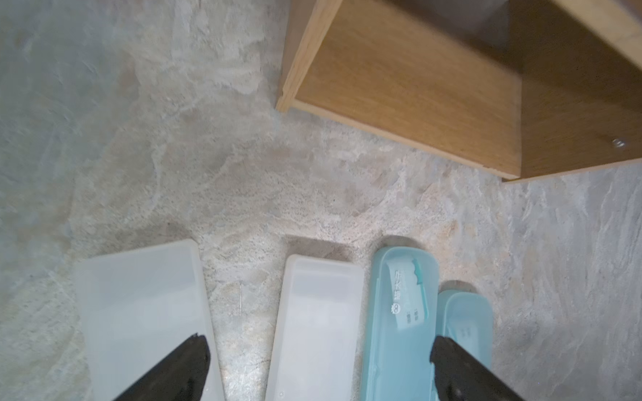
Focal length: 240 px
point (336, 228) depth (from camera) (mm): 235
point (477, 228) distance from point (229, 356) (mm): 303
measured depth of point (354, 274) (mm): 211
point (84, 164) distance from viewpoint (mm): 171
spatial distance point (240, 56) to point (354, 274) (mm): 205
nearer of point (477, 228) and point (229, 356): point (229, 356)
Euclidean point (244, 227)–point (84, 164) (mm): 116
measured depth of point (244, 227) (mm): 205
